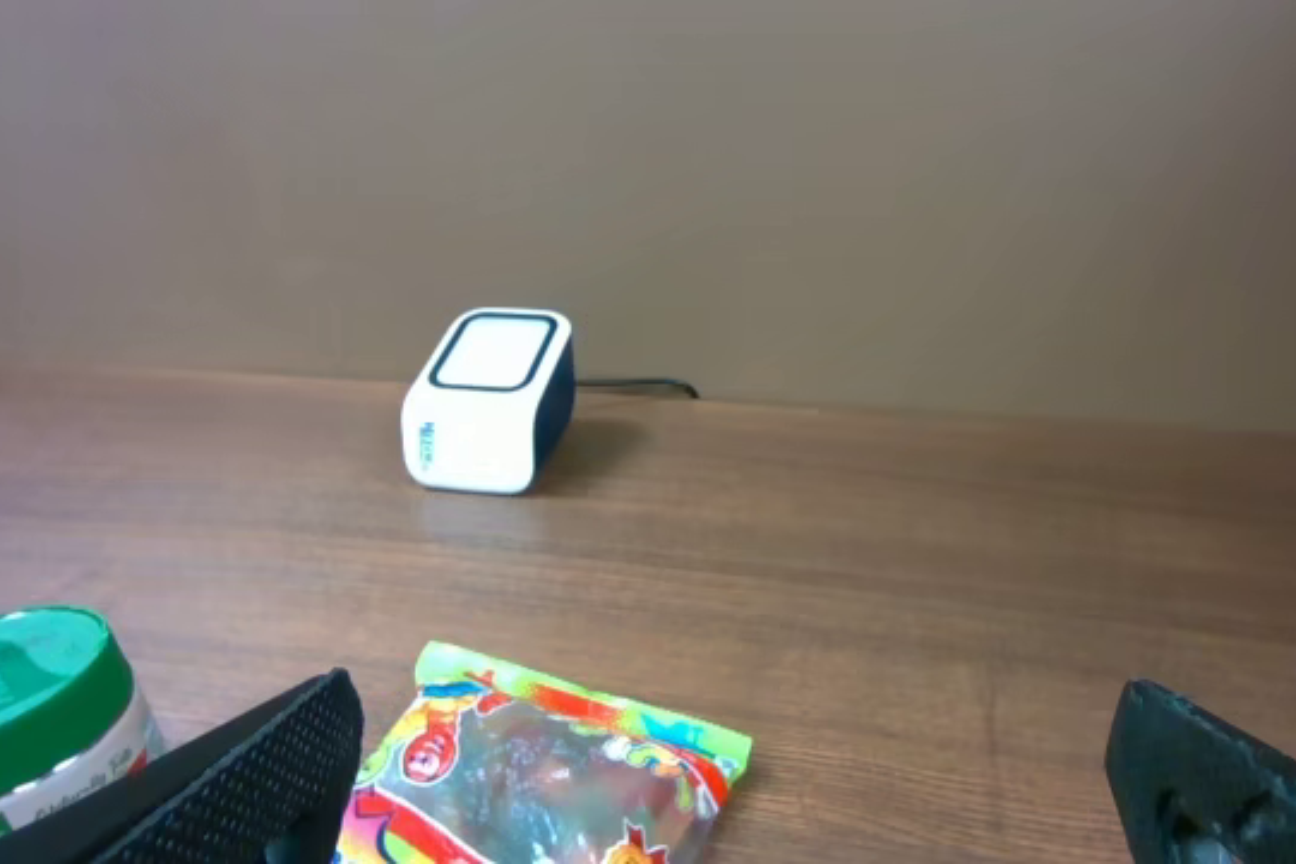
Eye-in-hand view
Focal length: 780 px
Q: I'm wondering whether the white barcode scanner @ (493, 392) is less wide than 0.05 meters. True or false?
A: false
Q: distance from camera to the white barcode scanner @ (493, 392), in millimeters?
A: 492 millimeters
